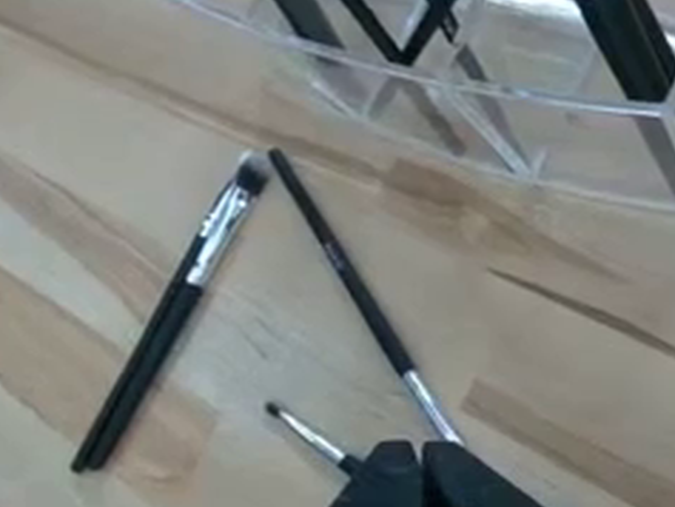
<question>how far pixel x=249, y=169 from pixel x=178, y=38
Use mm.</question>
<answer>Roughly 79 mm in a straight line.</answer>
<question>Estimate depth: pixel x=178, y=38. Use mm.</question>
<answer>I'd estimate 395 mm.</answer>
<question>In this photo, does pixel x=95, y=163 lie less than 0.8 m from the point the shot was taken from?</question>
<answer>Yes</answer>
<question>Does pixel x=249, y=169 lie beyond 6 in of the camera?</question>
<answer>Yes</answer>
